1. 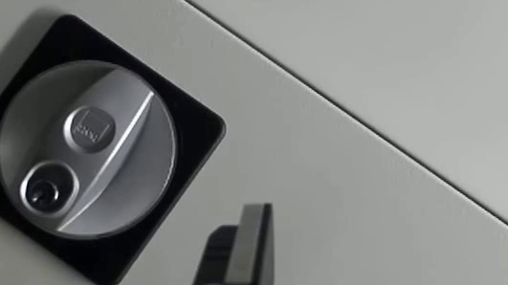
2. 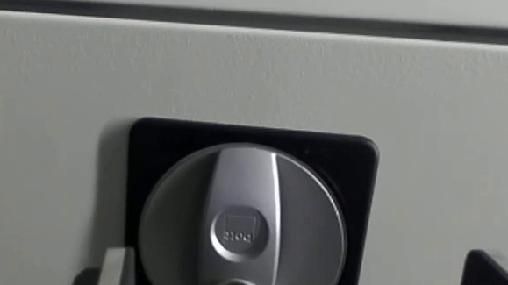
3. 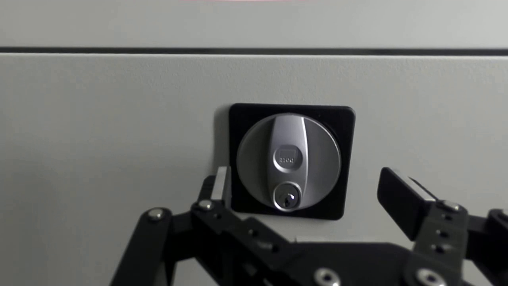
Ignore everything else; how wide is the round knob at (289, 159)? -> ~7.8 cm
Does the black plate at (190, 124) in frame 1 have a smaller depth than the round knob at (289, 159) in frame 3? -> no
